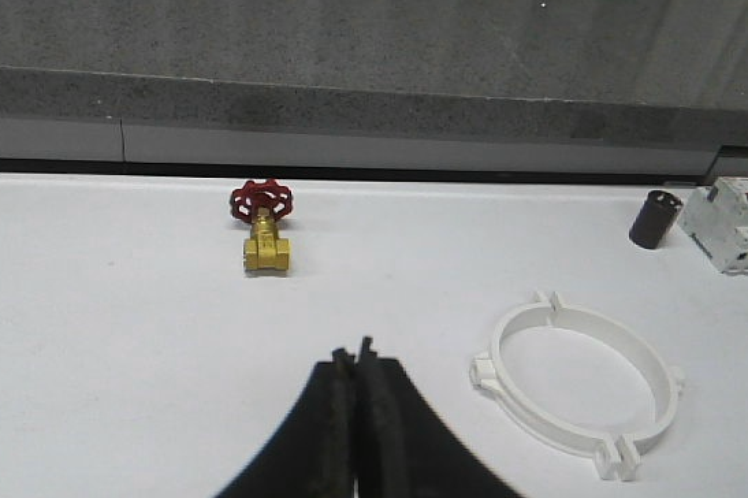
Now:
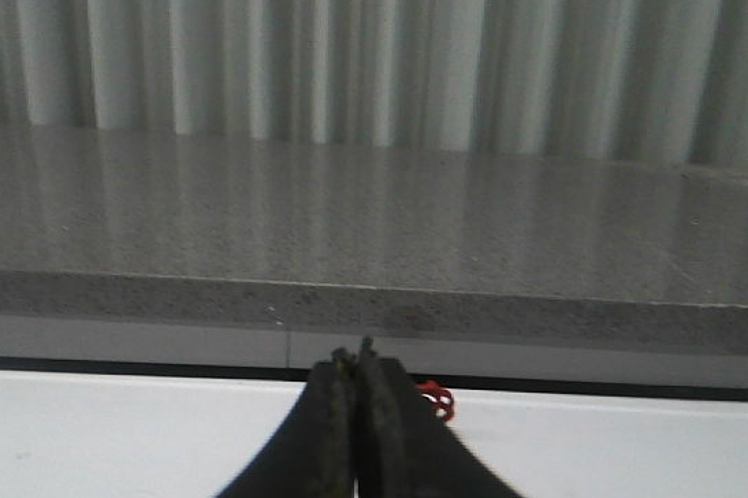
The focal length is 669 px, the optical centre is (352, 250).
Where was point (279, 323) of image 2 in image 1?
[109, 117]
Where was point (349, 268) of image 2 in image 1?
[185, 56]
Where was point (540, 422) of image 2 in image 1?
[375, 211]
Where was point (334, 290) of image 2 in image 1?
[168, 83]
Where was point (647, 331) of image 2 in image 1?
[478, 125]
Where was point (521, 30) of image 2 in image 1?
out of view
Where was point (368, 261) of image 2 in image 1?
[206, 48]
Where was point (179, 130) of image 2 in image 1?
out of view
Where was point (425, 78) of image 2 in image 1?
out of view
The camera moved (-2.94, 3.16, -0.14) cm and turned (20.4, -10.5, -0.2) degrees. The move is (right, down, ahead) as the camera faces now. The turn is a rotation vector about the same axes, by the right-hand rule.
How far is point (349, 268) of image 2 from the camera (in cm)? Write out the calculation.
Same point in image 1: (185, 56)
Lens distortion: small
Without the rotation = (185, 56) rotated by (-20.4, 10.5, 0.2) degrees = (316, 302)
Shift in y = 302 - 268 = 34 px
Pixels from centre = 302 - 250 = 52 px
Depth = (focal length * move down - pixels from centre * move ahead) / shift = (669 * 3.16 - 52 * (-0.14)) / 34 = (2114.04 - (-7.28)) / 34 = 2121.32 / 34 = 62.4 cm
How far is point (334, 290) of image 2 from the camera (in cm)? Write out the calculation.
Same point in image 1: (168, 83)
Lens distortion: small
Without the rotation = (168, 83) rotated by (-20.4, 10.5, 0.2) degrees = (299, 327)
Shift in y = 327 - 290 = 37 px
Pixels from centre = 327 - 250 = 77 px
Depth = (focal length * move down - pixels from centre * move ahead) / shift = (669 * 3.16 - 77 * (-0.14)) / 37 = (2114.04 - (-10.78)) / 37 = 2124.82 / 37 = 57.4 cm
